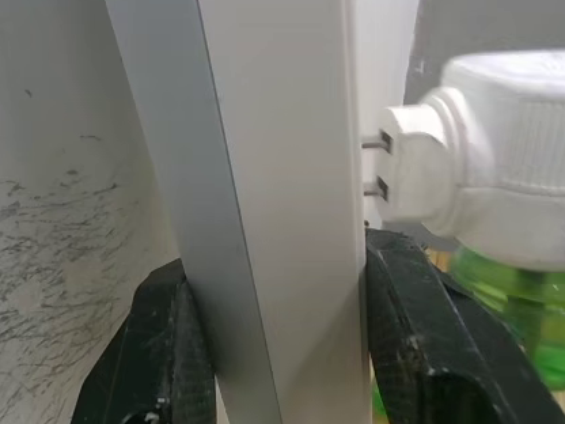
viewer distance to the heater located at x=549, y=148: 9.8 centimeters
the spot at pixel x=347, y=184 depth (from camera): 7.4 centimeters
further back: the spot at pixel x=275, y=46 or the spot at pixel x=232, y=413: the spot at pixel x=232, y=413
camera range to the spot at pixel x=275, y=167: 7.1 centimeters
